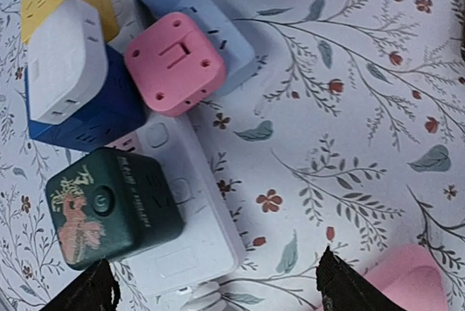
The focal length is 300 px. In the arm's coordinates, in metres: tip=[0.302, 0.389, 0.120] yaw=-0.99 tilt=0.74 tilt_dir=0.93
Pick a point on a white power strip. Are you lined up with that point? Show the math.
White power strip: pixel (207, 251)
Spot straight below the gripper: (263, 235)
Error right in the picture: about -0.030 m
Error up in the picture: about -0.006 m
Picture right, in the arm's axes = (cos(yaw), sin(yaw)) = (cos(-0.99), sin(-0.99)) = (0.549, -0.836)
Picture up, in the arm's axes = (-sin(yaw), cos(yaw)) = (0.836, 0.549)
Move = error right * picture right + error up * picture up = -0.030 * (0.549, -0.836) + (-0.006) * (0.836, 0.549) = (-0.021, 0.022) m
Goal = tip + move = (0.302, 0.389) + (-0.021, 0.022) = (0.281, 0.411) m
Distance to move = sqrt((-0.021)^2 + 0.022^2) = 0.030 m
Lined up (within 0.02 m)? 0.030 >= 0.02, so no
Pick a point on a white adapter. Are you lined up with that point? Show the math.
White adapter: pixel (67, 59)
Spot straight below the gripper: (263, 235)
Error right in the picture: about -0.074 m
Error up in the picture: about 0.094 m
Picture right, in the arm's axes = (cos(yaw), sin(yaw)) = (cos(-0.99), sin(-0.99)) = (0.549, -0.836)
Picture up, in the arm's axes = (-sin(yaw), cos(yaw)) = (0.836, 0.549)
Move = error right * picture right + error up * picture up = -0.074 * (0.549, -0.836) + 0.094 * (0.836, 0.549) = (0.038, 0.113) m
Goal = tip + move = (0.302, 0.389) + (0.038, 0.113) = (0.340, 0.502) m
Distance to move = sqrt(0.038^2 + 0.113^2) = 0.119 m
Lined up (within 0.02 m)? 0.119 >= 0.02, so no
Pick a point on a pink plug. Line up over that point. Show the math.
Pink plug: pixel (174, 64)
Spot straight below the gripper: (263, 235)
Error right in the picture: about -0.045 m
Error up in the picture: about 0.114 m
Picture right, in the arm's axes = (cos(yaw), sin(yaw)) = (cos(-0.99), sin(-0.99)) = (0.549, -0.836)
Picture up, in the arm's axes = (-sin(yaw), cos(yaw)) = (0.836, 0.549)
Move = error right * picture right + error up * picture up = -0.045 * (0.549, -0.836) + 0.114 * (0.836, 0.549) = (0.071, 0.100) m
Goal = tip + move = (0.302, 0.389) + (0.071, 0.100) = (0.373, 0.489) m
Distance to move = sqrt(0.071^2 + 0.100^2) = 0.123 m
Lined up before the move (within 0.02 m)? 0.123 >= 0.02, so no
